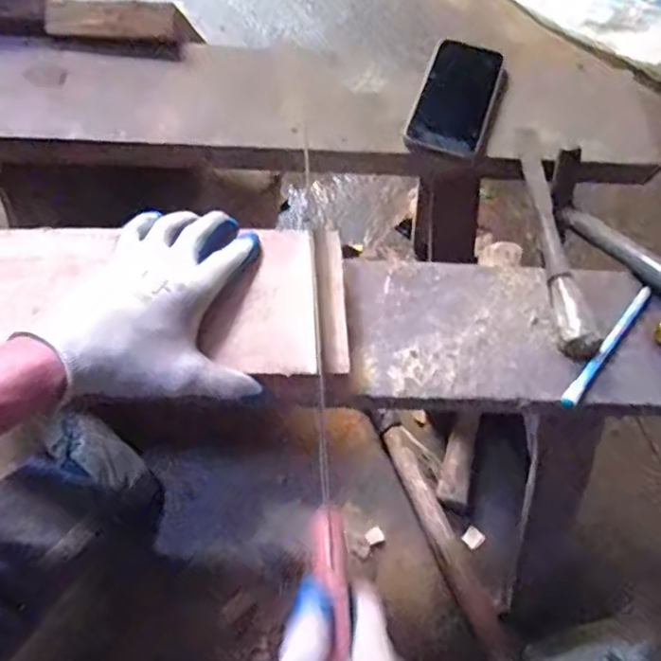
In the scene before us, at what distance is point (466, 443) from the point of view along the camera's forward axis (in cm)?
92.9

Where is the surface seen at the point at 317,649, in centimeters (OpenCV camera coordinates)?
(-0.7, 16.9, 33.1)

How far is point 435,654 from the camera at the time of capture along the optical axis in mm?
832

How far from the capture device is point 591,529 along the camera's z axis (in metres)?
0.83

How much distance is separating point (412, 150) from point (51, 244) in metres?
0.35

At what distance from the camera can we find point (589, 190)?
1.26m

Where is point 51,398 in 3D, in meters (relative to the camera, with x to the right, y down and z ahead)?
(-0.167, 0.041, 0.374)

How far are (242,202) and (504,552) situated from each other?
589mm

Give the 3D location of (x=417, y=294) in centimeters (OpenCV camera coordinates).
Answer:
(7.4, -3.1, 53.4)

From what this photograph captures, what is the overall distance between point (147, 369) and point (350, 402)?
0.16 meters

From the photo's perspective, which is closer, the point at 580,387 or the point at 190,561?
the point at 580,387

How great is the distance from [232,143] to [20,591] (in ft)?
1.46

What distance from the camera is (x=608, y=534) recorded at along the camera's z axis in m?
0.82

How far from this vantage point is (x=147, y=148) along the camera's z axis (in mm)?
611

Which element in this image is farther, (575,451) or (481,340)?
(575,451)

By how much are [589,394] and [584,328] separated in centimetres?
5.3

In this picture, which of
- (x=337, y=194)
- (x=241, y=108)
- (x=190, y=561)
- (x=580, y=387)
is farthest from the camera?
(x=337, y=194)

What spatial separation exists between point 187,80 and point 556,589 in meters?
0.76

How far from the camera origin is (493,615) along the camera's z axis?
0.83 m

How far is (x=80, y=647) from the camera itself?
79.8 cm

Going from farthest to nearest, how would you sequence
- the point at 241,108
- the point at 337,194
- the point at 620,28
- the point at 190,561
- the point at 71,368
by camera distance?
the point at 620,28 → the point at 337,194 → the point at 190,561 → the point at 241,108 → the point at 71,368

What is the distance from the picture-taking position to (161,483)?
893 millimetres

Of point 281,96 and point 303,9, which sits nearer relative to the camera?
point 281,96
